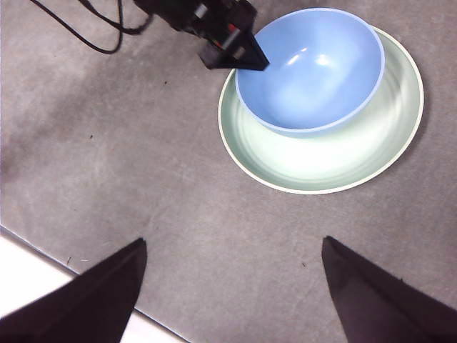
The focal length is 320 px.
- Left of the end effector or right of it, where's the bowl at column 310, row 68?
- Right, as far as I can tell.
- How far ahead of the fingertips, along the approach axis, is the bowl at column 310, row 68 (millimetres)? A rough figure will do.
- Around 279 mm forward.
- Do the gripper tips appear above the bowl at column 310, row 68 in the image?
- No.
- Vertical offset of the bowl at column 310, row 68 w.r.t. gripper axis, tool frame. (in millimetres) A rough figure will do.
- It's 48 mm up.
